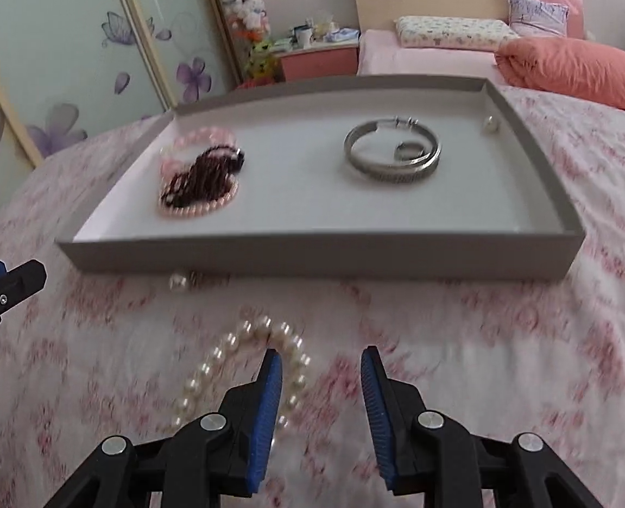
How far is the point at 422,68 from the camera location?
1.161 m

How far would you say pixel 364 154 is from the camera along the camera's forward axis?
238mm

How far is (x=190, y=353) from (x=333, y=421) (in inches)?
3.09

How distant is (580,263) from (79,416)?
291mm

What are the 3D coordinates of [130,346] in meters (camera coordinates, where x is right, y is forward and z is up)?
(-0.103, 0.163, -0.050)

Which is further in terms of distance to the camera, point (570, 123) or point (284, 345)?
point (570, 123)

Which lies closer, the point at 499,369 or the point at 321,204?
the point at 499,369

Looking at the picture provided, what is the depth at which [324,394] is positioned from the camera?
5.08 inches

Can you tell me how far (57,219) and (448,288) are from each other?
38.4cm

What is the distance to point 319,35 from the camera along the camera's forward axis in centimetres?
168.9

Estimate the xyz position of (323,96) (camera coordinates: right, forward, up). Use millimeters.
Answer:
(9, 294, 150)

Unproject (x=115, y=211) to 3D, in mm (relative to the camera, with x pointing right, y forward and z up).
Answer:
(-173, 256, 40)

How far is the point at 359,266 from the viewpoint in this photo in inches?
6.09

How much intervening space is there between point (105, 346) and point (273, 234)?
0.125 m

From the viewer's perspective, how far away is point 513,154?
201 millimetres

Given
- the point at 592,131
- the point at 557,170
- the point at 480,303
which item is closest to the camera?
the point at 480,303

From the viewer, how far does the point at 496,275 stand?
0.467ft

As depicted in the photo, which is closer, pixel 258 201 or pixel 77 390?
pixel 77 390

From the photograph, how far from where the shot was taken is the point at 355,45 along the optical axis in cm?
157.4

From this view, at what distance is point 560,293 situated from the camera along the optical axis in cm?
13.4

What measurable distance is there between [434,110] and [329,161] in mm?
118

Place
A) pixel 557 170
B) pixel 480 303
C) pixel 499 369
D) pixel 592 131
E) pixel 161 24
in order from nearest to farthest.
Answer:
1. pixel 499 369
2. pixel 480 303
3. pixel 557 170
4. pixel 592 131
5. pixel 161 24

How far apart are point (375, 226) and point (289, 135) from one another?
0.140 meters
